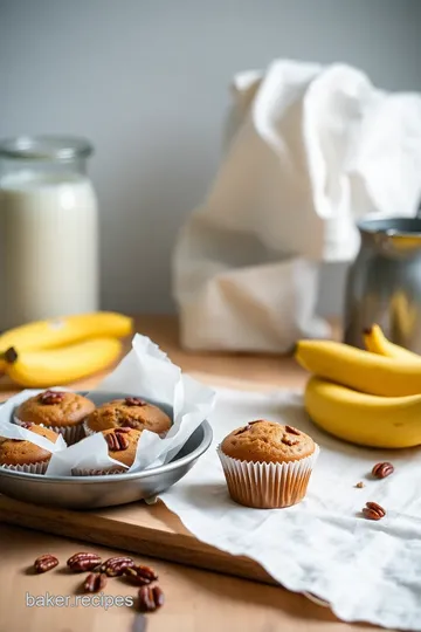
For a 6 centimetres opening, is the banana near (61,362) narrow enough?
Yes
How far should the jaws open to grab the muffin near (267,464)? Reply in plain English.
About 7.1 centimetres, judging by the image.
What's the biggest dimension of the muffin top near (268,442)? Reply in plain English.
I'd say 7.2 centimetres.
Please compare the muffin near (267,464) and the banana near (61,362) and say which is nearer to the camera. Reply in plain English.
The muffin is closest.
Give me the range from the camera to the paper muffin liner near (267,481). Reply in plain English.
Estimated at 119.2 centimetres.
